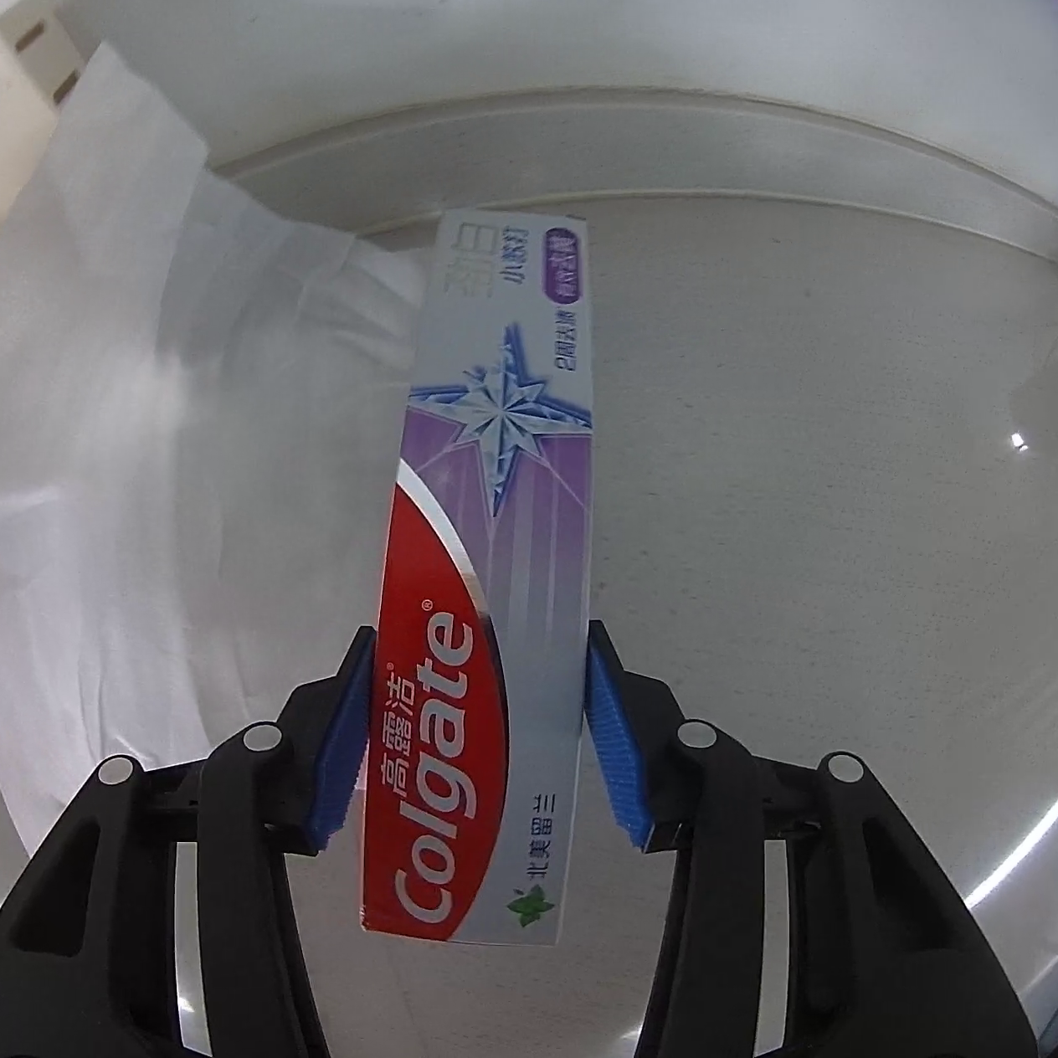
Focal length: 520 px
Dragging the white tissue to the left in the image: toward the centre or away from the centre?
Answer:
away from the centre
If someone blew on the white tissue from the side facing the middle of the photo, which way would it drift in the image, right or left?
Answer:
left
